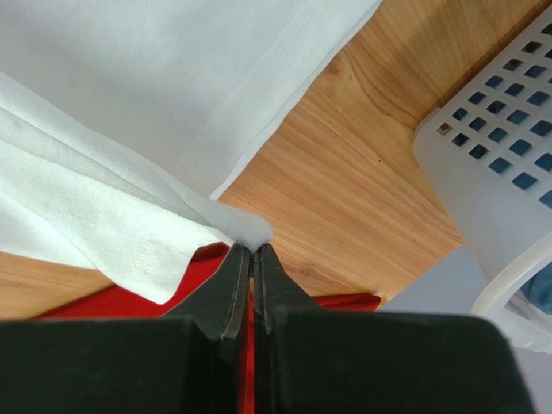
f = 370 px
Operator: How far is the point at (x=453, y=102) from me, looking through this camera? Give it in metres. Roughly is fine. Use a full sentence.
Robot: In camera coordinates, the point at (x=453, y=102) has a depth of 0.21 m.
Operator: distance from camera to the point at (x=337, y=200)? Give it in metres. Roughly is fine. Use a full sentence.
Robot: From the viewpoint of this photo, the point at (x=337, y=200) is 0.24 m away.
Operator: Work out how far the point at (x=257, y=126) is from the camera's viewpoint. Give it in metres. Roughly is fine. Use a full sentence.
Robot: The camera sees the point at (x=257, y=126) at a depth of 0.17 m.
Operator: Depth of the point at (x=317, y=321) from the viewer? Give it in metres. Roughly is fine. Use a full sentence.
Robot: The point at (x=317, y=321) is at a depth of 0.03 m.
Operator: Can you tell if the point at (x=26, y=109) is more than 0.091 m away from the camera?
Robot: yes
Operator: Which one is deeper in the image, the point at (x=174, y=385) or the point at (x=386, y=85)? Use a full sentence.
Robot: Of the point at (x=386, y=85) and the point at (x=174, y=385), the one farther from the camera is the point at (x=386, y=85).
